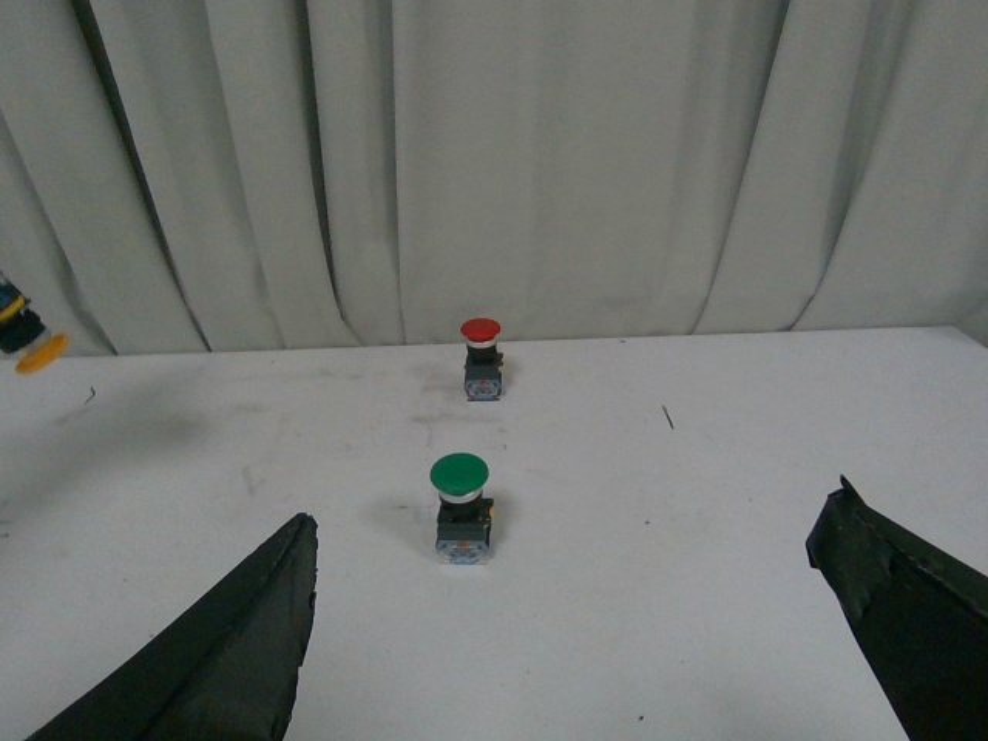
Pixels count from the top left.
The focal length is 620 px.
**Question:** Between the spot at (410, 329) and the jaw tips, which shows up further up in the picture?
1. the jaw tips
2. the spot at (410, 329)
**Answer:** 2

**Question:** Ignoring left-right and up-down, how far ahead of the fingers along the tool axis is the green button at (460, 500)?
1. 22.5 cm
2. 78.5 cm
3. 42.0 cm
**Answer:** 1

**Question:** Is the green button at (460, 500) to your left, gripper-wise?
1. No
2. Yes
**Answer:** 2

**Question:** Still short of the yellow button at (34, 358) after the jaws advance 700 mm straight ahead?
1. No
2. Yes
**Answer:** 1

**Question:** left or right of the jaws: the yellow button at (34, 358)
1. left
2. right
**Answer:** 1

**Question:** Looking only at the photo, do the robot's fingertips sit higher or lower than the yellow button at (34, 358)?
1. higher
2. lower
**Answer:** 2

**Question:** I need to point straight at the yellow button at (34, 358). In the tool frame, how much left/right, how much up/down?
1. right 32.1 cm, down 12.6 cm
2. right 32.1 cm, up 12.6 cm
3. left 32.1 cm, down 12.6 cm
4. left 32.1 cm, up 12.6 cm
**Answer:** 3

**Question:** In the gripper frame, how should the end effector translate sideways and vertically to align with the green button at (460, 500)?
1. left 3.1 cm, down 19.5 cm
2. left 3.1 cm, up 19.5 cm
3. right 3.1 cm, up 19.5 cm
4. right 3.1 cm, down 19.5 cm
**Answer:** 1

